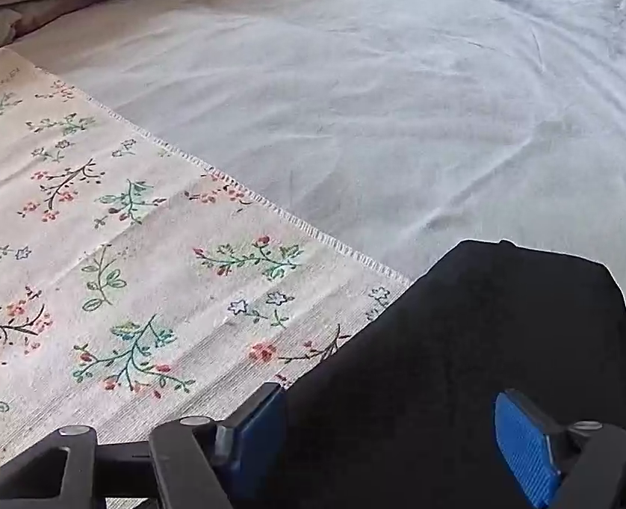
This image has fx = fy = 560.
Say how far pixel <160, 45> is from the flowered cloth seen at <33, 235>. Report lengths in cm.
26.0 centimeters
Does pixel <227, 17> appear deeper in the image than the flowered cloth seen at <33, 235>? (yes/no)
yes
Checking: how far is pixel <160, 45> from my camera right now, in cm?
46.7 centimeters
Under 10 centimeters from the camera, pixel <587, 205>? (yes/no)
no
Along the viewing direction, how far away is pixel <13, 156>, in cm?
33.2 centimeters
